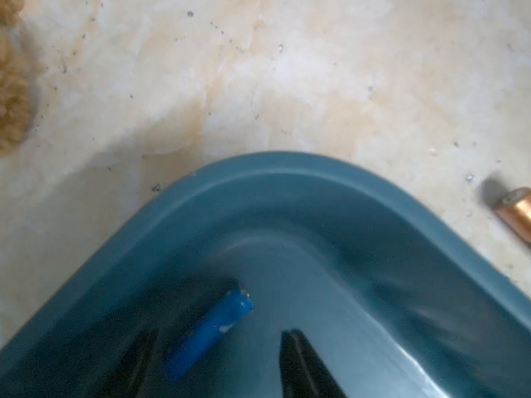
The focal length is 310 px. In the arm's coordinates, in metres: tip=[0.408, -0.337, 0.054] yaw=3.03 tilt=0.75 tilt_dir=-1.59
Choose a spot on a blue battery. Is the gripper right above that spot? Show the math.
Blue battery: pixel (208, 335)
Spot straight below the gripper: (234, 327)
Offset right in the picture ~ -0.011 m
Offset up in the picture ~ -0.003 m
Picture right, in the arm's axes = (cos(yaw), sin(yaw)) = (cos(3.03), sin(3.03)) = (-0.994, 0.111)
Picture up, in the arm's axes = (-sin(yaw), cos(yaw)) = (-0.111, -0.994)
Move = offset right * picture right + offset up * picture up = -0.011 * (-0.994, 0.111) + (-0.003) * (-0.111, -0.994) = (0.011, 0.002) m
Goal = tip + move = (0.408, -0.337) + (0.011, 0.002) = (0.419, -0.335) m
Length of the move = sqrt(0.011**2 + 0.002**2) = 0.011 m
Lined up (within 0.02 m)? 0.011 < 0.02, so yes
